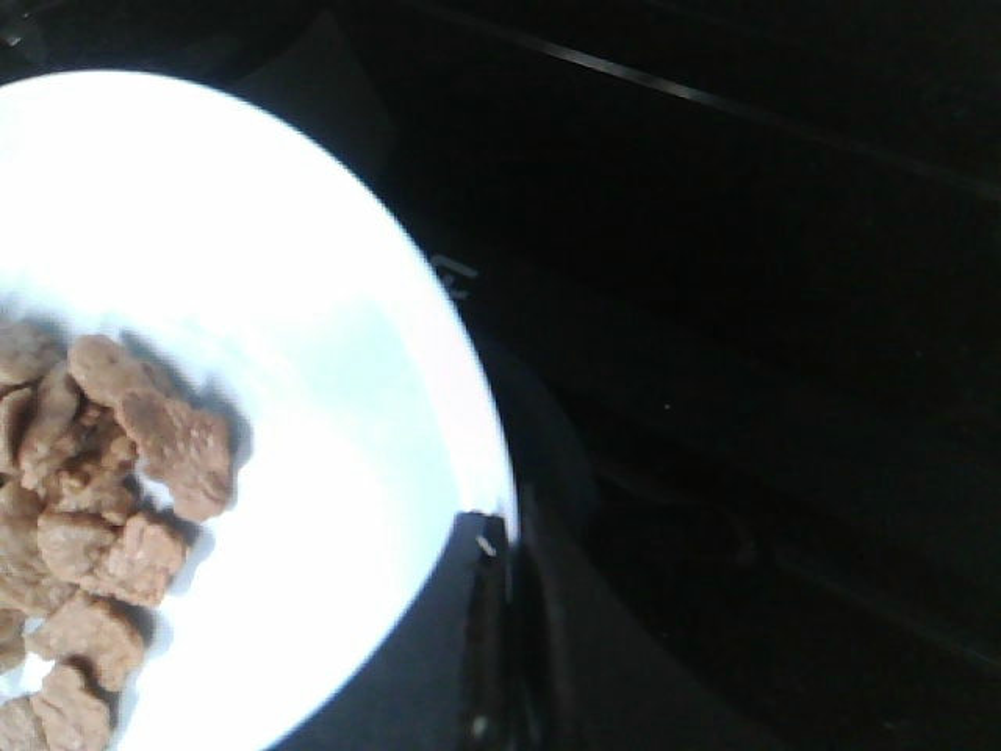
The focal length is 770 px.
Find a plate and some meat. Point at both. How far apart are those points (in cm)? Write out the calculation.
Plate: at (175, 222), depth ≈ 14.3 cm
Meat: at (88, 632), depth ≈ 15.0 cm
Gap in the image plane ≈ 8.0 cm
Depth gap = 15.0 − 14.3 = 0.7 cm
Straight-line distance = √(gap in the image plane² + depth gap²) = √(8.0² + 0.7²) = 8.0 cm
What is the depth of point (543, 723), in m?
0.079
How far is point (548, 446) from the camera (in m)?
0.184
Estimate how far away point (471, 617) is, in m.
0.083
